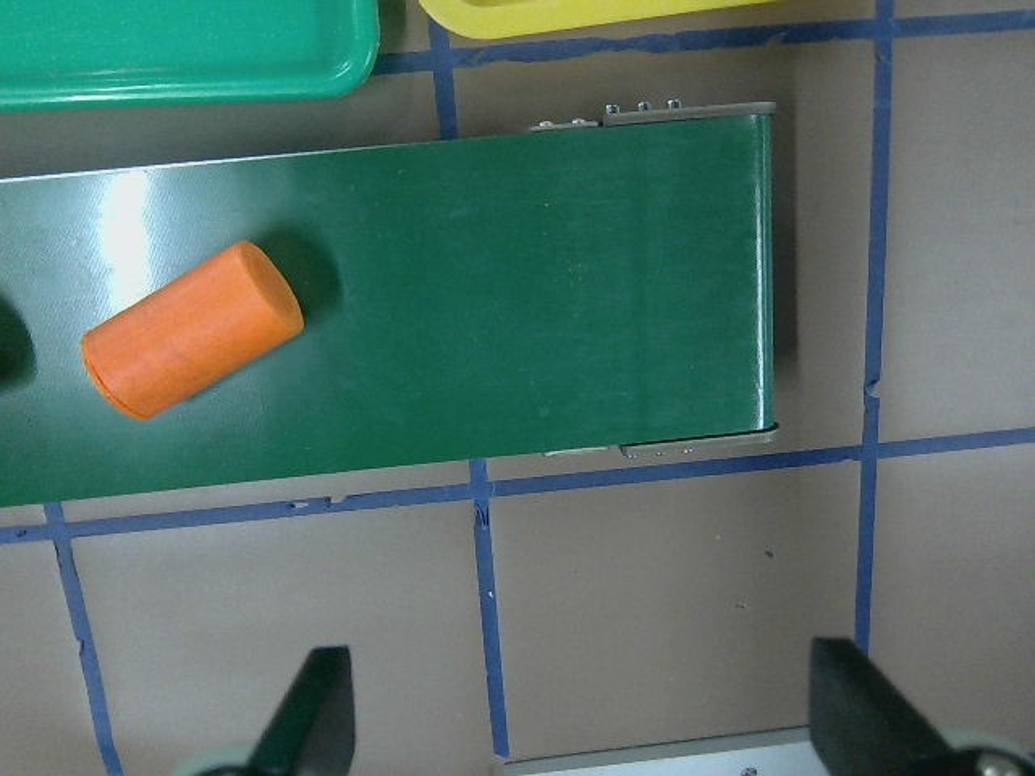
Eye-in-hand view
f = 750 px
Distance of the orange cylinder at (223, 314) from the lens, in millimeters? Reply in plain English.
The camera sees the orange cylinder at (223, 314) at a depth of 325 mm.

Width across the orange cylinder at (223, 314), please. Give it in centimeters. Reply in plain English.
A grasp on the orange cylinder at (223, 314) requires a jaw opening of about 4.6 cm.

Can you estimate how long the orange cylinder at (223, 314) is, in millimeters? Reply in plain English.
Based on the photo, the length of the orange cylinder at (223, 314) is estimated at 92 mm.

